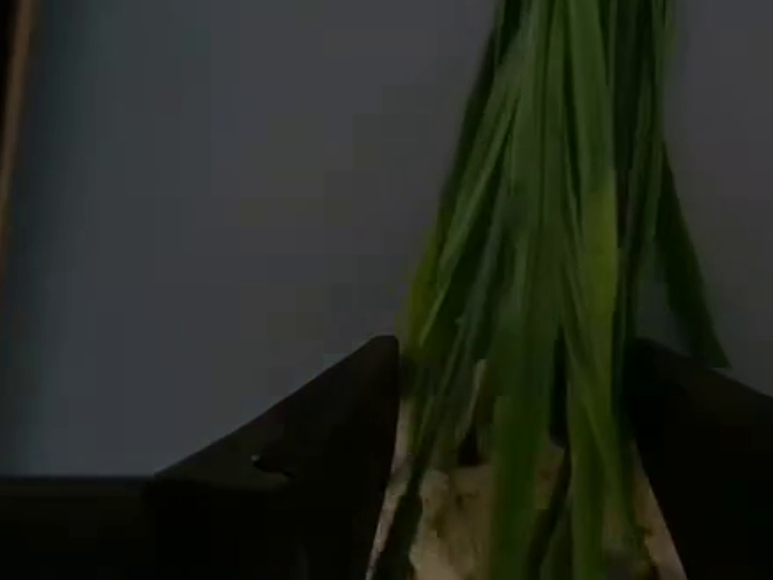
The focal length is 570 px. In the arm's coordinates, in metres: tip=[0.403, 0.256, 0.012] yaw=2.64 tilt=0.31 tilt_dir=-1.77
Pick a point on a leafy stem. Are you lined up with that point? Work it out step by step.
Leafy stem: at (545, 297)
Going straight down, the gripper lands at: (521, 366)
Offset right in the image: about 0.003 m
Offset up in the image: about 0.014 m
Image right, in the arm's axes = (cos(yaw), sin(yaw)) = (cos(2.64), sin(2.64)) = (-0.877, 0.481)
Image up, in the arm's axes = (-sin(yaw), cos(yaw)) = (-0.481, -0.877)
Move = offset right * image right + offset up * image up = 0.003 * (-0.877, 0.481) + 0.014 * (-0.481, -0.877) = (-0.009, -0.011) m
Goal = tip + move = (0.403, 0.256) + (-0.009, -0.011) = (0.394, 0.245) m
Distance to move = sqrt((-0.009)^2 + (-0.011)^2) = 0.014 m
Lined up (within 0.02 m)? 0.014 < 0.02, so yes
